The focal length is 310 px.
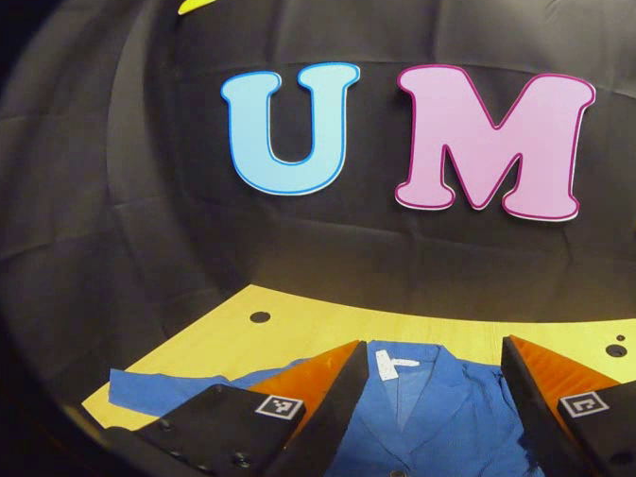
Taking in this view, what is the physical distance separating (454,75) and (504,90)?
3.63 inches

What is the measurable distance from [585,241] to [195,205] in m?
0.967

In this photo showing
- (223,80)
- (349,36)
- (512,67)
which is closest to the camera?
(512,67)

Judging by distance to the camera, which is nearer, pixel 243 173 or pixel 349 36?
pixel 349 36

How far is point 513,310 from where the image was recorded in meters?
0.556

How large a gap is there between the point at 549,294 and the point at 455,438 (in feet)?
1.353

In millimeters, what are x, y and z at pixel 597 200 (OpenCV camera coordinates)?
(481, -69, 357)

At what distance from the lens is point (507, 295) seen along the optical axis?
54.9 centimetres

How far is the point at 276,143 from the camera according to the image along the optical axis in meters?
0.627

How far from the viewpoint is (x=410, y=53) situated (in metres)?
0.424

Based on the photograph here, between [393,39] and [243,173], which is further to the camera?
[243,173]

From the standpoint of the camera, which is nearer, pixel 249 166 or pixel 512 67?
pixel 512 67

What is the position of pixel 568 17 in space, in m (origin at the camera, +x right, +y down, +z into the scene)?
(0.379, -0.446, 0.246)

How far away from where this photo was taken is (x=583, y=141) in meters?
0.335

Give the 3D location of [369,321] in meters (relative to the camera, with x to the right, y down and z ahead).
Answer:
(0.103, 0.212, 0.651)

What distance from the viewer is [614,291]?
1.314 ft

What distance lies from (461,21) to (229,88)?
0.531 m

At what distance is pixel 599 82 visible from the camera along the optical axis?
0.271 m

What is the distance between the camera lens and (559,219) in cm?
41.5

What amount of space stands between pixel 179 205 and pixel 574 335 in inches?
43.91

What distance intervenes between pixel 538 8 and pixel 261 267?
0.919 meters

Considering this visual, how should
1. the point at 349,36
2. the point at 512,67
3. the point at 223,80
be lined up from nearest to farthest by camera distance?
the point at 512,67 → the point at 349,36 → the point at 223,80

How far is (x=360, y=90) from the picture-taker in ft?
1.641
